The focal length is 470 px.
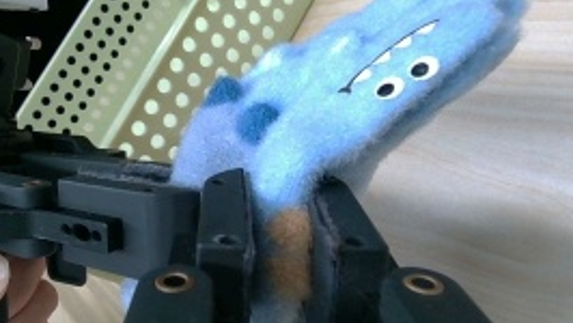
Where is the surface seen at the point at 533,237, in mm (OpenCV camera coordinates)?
(91, 29, 187)

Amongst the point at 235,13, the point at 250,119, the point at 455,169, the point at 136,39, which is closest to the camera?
the point at 250,119

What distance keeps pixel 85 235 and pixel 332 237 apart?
2.88 inches

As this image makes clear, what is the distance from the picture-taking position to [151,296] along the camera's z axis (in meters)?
0.060

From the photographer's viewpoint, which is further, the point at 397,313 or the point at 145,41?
the point at 145,41

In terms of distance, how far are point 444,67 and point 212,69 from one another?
0.751 ft

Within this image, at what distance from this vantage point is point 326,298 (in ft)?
0.253

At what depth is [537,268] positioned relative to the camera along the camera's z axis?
0.181m

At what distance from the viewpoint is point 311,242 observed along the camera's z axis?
0.089 meters

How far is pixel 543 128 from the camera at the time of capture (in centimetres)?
20.6

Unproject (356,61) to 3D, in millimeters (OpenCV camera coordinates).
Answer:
(13, -20, 95)

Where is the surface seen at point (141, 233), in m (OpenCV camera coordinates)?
(-0.037, 0.018, 0.114)

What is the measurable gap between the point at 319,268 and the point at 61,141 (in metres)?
0.137

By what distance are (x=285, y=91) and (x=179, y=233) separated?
1.62 inches

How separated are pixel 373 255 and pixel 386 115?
0.026 m

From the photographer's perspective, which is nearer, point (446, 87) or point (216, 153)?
point (446, 87)

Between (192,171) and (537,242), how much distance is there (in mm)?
140

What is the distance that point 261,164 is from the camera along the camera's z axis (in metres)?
0.096

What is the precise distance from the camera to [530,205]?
0.194 meters

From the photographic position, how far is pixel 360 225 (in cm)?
8.0

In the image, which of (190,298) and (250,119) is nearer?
(190,298)

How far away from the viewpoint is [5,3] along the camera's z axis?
0.160 meters

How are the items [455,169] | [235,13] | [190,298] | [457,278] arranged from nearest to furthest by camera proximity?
[190,298] → [457,278] → [455,169] → [235,13]
